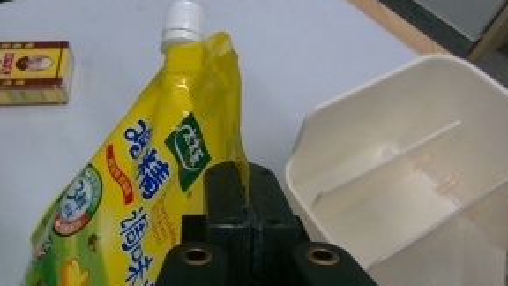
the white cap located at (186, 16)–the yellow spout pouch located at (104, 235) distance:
0.108 m.
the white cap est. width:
0.018 m.
